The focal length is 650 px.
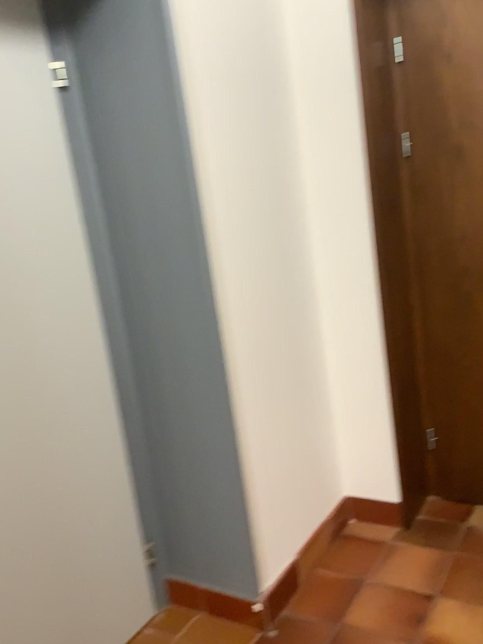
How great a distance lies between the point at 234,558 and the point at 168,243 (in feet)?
3.58

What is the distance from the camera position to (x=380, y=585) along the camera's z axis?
2313mm

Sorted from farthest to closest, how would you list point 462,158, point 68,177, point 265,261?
point 462,158
point 265,261
point 68,177

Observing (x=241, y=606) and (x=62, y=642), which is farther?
(x=241, y=606)

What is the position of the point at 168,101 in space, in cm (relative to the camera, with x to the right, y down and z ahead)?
(-21, -65, 187)

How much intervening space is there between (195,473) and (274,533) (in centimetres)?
35

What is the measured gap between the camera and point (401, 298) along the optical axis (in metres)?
2.58

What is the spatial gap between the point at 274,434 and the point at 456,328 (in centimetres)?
91

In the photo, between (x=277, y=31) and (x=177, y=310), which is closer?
(x=177, y=310)

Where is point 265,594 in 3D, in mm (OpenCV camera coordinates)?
(82, 939, 2264)

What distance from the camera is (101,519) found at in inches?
82.8

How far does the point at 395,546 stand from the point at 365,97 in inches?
66.5

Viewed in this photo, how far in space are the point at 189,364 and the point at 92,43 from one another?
1.05 meters

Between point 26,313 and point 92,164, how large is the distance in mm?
543

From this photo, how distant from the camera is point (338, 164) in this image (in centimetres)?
241

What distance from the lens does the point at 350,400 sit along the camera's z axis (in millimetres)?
2638

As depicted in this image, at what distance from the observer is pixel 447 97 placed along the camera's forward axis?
2375 millimetres

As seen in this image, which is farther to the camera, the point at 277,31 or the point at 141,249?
the point at 277,31

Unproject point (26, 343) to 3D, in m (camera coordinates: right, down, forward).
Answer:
(-0.61, 0.06, 1.84)

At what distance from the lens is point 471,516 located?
8.64 feet

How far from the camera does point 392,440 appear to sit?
2.62 metres

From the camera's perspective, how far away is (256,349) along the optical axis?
215cm

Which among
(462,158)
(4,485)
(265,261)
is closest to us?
(4,485)
